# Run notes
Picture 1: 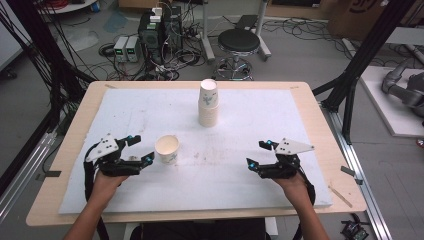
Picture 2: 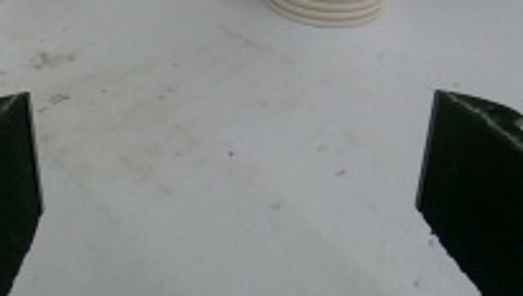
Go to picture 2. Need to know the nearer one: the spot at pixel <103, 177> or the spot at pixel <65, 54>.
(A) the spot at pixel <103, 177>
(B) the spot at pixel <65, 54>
(A)
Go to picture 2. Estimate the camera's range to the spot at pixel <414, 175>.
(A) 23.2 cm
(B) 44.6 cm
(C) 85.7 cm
(A)
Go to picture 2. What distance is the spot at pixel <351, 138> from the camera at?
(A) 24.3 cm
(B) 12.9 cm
(A)
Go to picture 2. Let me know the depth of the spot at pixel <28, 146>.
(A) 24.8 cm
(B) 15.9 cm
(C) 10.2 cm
(C)
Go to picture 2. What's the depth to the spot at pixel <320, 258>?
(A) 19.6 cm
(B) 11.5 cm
(A)
